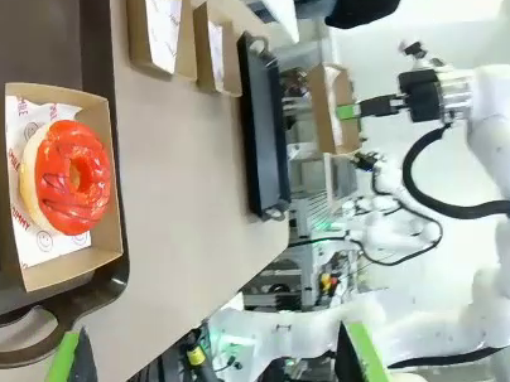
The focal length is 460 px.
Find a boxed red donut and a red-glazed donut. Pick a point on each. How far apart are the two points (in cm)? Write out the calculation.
Boxed red donut: pixel (29, 114), depth ≈ 32.9 cm
Red-glazed donut: pixel (66, 196), depth ≈ 33.4 cm
Gap in the image plane ≈ 6.9 cm
Depth gap = 33.4 - 32.9 = 0.5 cm
Distance = √(gap in the image plane² + depth gap²) = √(6.9² + 0.5²) = 6.9 cm
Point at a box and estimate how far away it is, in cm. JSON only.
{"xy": [105, 248], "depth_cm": 40.4}
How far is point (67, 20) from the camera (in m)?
0.403
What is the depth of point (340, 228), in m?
2.706
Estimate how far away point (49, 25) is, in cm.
38.0
